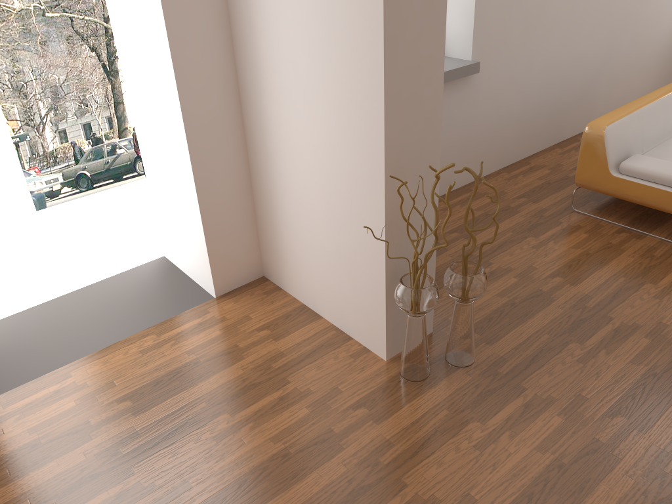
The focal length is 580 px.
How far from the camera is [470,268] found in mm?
2775

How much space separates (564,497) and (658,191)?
2.36m

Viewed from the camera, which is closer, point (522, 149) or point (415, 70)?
point (415, 70)

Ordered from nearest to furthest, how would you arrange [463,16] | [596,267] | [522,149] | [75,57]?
[596,267] → [463,16] → [75,57] → [522,149]

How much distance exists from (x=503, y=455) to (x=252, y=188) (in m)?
1.97

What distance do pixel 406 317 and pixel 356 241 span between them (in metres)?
0.43

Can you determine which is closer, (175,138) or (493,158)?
(175,138)

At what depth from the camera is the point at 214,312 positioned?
340 centimetres

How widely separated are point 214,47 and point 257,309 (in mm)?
1454

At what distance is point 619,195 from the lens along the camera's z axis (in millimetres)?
3984

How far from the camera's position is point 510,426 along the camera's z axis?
100 inches

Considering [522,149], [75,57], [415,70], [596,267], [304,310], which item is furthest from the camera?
[522,149]

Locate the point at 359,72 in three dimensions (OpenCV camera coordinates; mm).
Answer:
(94, -722, 2342)

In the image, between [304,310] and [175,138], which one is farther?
[304,310]

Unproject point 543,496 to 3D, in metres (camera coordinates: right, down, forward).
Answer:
(0.80, 0.94, 2.24)

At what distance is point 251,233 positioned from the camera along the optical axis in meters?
3.53

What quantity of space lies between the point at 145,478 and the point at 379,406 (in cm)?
105

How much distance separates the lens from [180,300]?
167 inches

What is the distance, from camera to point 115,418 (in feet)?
8.89

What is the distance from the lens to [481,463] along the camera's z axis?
94.0 inches

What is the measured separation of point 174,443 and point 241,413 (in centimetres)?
32

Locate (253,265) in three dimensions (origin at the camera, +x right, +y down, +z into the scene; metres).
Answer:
(-0.51, 0.08, 3.63)

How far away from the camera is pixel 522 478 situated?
7.61 feet
